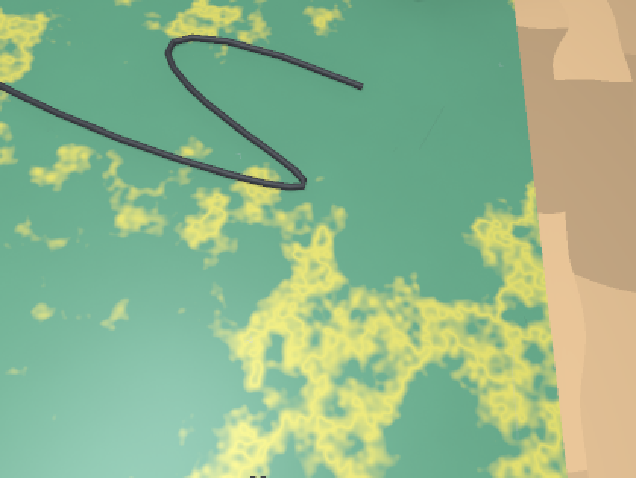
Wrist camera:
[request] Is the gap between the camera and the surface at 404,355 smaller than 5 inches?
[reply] no
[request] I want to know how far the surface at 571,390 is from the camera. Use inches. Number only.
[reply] 11.1
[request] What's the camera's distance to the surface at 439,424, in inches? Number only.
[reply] 10.5
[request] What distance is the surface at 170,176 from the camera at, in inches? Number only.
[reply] 11.9
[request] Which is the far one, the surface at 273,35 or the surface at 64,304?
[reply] surface at 273,35
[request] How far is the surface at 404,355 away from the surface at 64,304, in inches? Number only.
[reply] 5.7
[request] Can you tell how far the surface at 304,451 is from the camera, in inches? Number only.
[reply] 10.0
